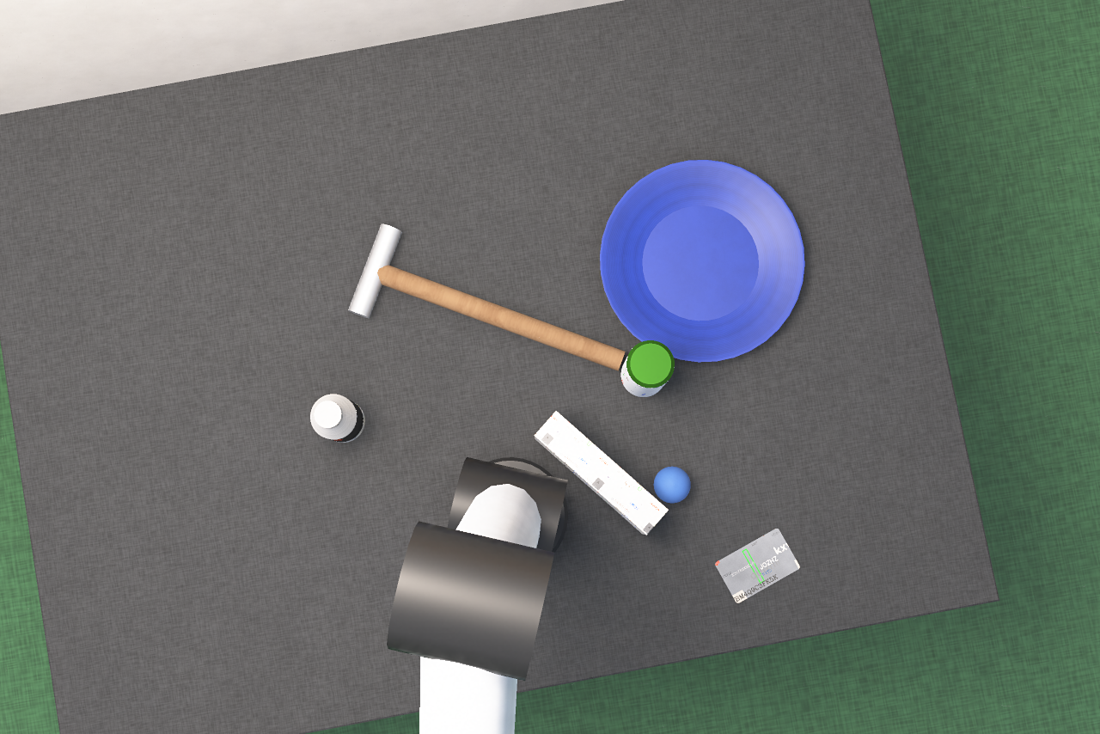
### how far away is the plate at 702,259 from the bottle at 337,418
0.5 m

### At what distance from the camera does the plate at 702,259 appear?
1.7 m

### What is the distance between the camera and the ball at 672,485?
1.7 m

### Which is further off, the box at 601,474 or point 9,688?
point 9,688

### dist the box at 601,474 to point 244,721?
0.5 m

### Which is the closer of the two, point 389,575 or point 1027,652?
point 389,575

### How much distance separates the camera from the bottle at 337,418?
1.6 m

